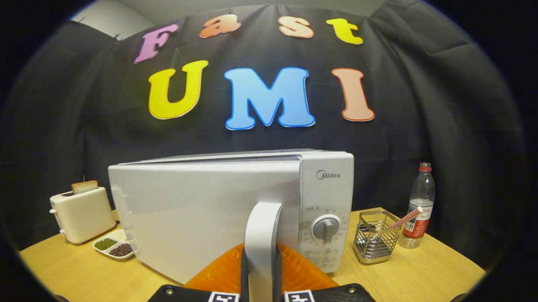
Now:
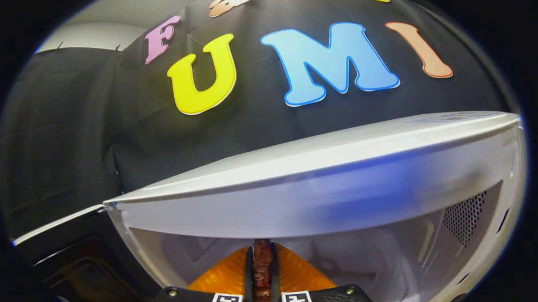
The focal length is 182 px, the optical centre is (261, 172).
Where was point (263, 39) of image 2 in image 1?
[226, 73]
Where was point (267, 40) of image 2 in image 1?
[228, 74]
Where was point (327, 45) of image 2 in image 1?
[270, 87]
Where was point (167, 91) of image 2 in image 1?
[144, 93]
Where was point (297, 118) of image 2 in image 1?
[231, 137]
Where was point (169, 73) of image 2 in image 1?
[150, 79]
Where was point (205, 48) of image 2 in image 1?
[183, 67]
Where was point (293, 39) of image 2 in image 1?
[246, 78]
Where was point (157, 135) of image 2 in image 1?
[127, 128]
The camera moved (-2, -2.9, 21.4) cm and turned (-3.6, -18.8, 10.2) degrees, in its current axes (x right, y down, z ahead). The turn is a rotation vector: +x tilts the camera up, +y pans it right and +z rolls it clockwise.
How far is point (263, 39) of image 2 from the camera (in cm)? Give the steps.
Match in image 1: (226, 73)
Lens distortion: too large to triangulate
Depth by eye ≈ 41.8 cm
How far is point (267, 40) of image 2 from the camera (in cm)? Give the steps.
Match in image 1: (228, 74)
Lens distortion: too large to triangulate
Depth by eye ≈ 41.4 cm
